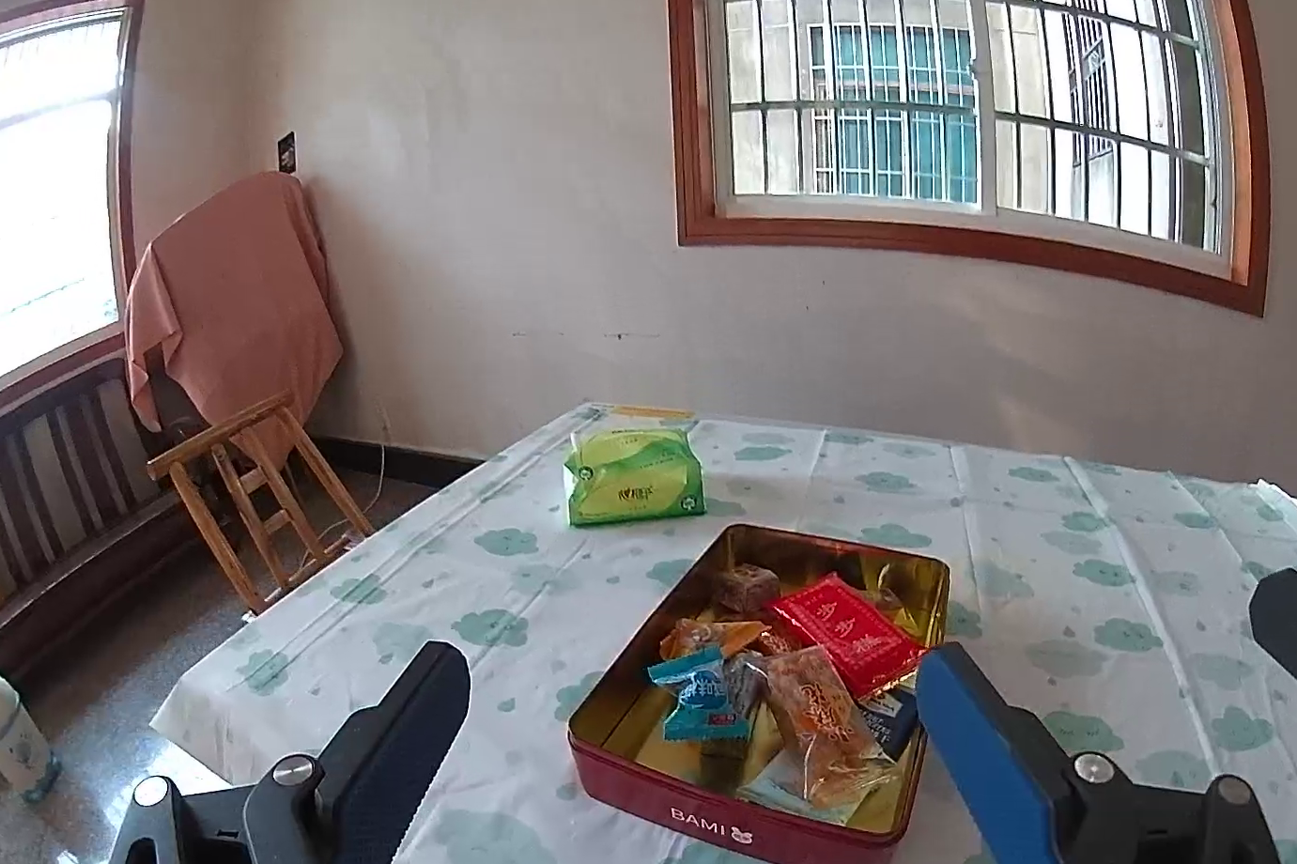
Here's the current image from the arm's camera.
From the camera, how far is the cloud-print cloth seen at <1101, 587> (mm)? 420 millimetres
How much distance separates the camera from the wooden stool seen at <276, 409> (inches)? 40.1 inches
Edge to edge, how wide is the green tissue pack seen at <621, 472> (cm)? 13.1 centimetres
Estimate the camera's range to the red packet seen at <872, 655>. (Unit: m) 0.337 metres
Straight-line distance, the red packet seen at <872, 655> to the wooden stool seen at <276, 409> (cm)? 126.0 centimetres
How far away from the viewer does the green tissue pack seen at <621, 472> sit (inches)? 21.9 inches
